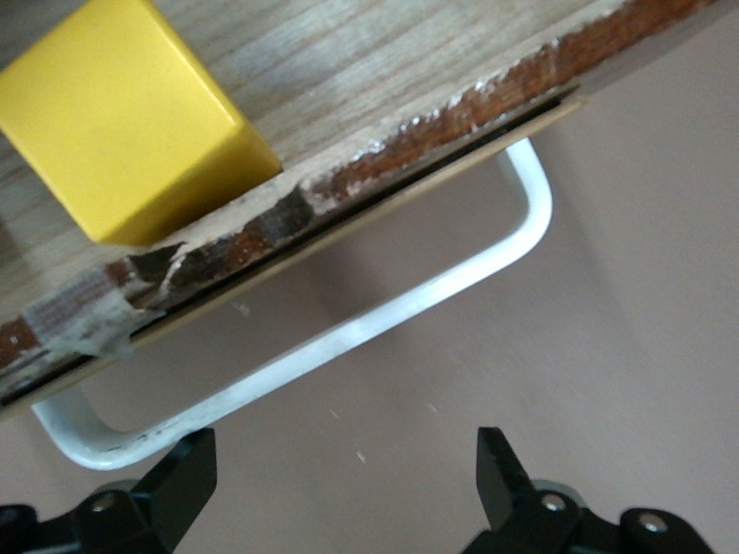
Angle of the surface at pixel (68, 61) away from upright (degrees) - 87 degrees
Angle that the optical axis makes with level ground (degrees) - 85 degrees
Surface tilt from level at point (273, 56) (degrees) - 0 degrees
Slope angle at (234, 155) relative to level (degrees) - 86 degrees
